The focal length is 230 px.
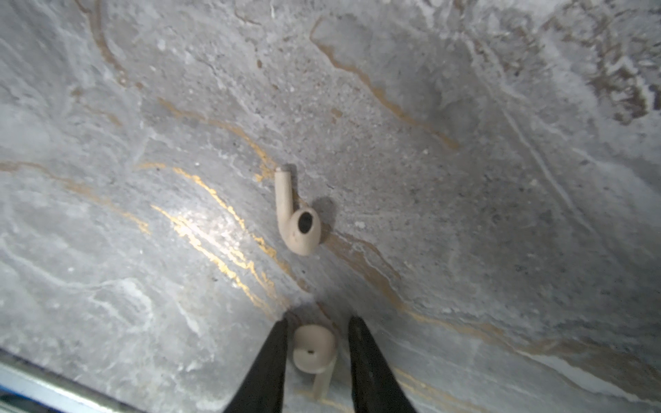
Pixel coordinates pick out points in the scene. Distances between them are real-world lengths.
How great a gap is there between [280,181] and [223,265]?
0.041m

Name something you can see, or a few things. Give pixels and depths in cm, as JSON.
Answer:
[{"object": "cream earbud", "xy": [314, 348], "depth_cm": 9.2}]

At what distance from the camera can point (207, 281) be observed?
95 millimetres

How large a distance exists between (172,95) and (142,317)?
0.284 feet

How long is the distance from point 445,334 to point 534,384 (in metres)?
0.044

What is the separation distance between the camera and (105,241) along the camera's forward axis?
9.4 centimetres

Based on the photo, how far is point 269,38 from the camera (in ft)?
0.281

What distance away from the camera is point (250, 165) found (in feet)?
0.297

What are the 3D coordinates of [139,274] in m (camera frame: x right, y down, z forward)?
(-0.074, 0.029, 0.095)

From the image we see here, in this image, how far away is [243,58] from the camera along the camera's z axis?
8.6 centimetres

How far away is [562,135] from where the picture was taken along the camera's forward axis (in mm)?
88

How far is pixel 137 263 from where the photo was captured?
0.095 m

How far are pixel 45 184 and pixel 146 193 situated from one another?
41 millimetres

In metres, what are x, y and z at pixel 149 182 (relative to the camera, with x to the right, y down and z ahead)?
(-0.067, -0.007, 0.091)

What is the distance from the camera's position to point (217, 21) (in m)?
0.085
